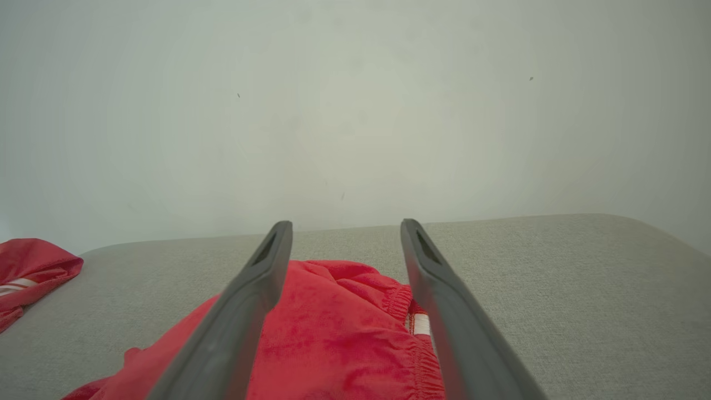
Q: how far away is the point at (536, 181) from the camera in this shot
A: Around 55.9 cm.
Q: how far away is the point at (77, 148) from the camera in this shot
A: Around 66.3 cm.
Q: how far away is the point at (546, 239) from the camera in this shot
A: Around 36.4 cm.
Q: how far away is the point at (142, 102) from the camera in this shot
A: Around 59.4 cm.
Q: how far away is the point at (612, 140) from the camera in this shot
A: Around 51.1 cm.
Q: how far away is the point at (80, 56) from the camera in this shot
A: Around 56.9 cm.
